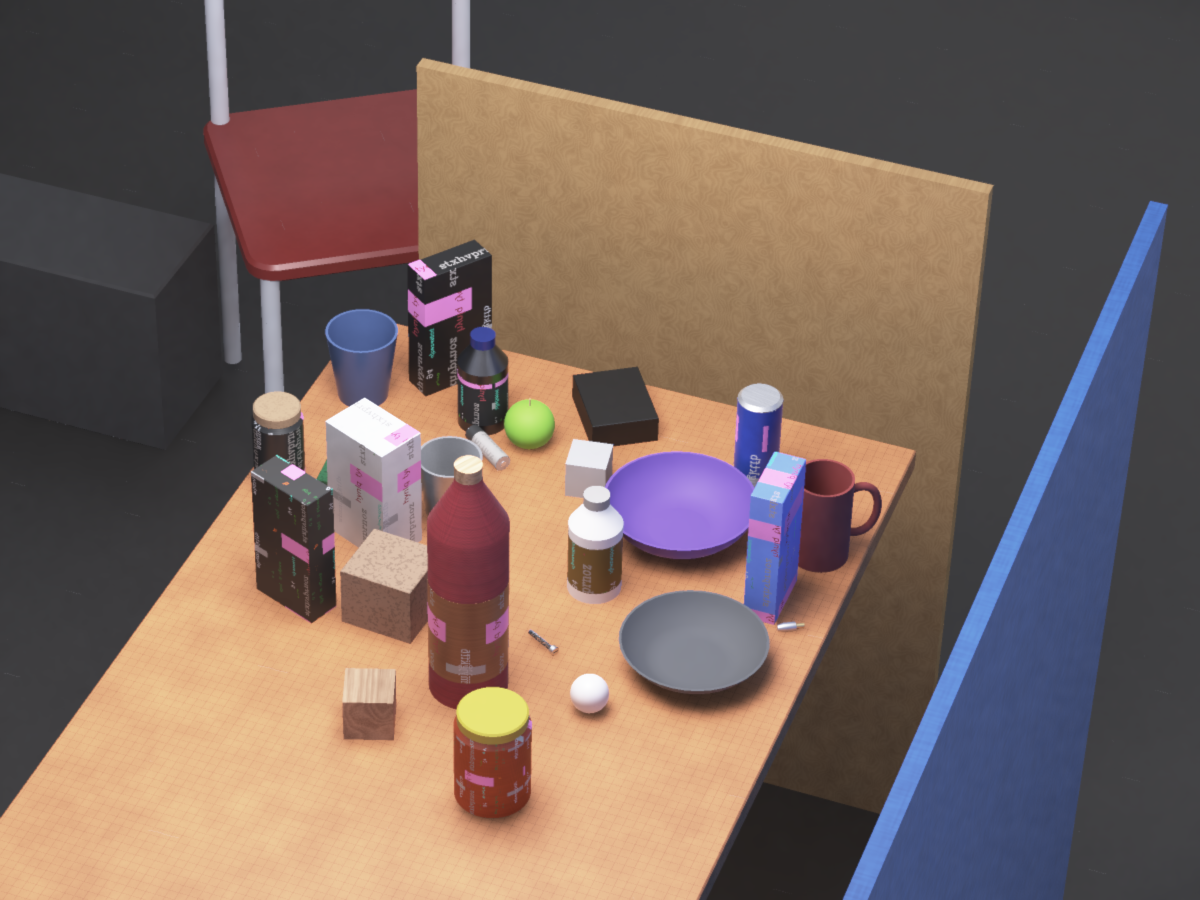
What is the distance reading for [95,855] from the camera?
3651 mm

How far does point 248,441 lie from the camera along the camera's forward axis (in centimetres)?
550.0

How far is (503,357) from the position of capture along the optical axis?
417.3 centimetres

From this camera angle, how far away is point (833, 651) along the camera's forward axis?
473.7 centimetres

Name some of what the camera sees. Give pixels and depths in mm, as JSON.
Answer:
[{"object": "box", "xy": [446, 312], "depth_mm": 4211}, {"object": "cube", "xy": [369, 704], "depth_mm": 3764}]

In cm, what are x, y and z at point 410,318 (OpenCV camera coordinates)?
(-22.8, -15.9, 422.8)

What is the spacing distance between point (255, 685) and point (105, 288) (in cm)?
158.2

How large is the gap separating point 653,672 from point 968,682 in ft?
2.090

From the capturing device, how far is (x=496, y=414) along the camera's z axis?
419.9cm

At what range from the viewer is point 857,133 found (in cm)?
622.2

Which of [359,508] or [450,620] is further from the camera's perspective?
[359,508]

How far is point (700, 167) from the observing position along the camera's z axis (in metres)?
4.338

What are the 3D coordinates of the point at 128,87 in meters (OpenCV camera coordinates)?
(-0.845, -0.649, 6.283)

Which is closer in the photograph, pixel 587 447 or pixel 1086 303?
pixel 587 447

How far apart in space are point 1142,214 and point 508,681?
8.186ft

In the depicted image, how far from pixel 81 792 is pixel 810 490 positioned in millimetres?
909

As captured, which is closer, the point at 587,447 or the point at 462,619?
the point at 462,619

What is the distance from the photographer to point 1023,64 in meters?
6.413
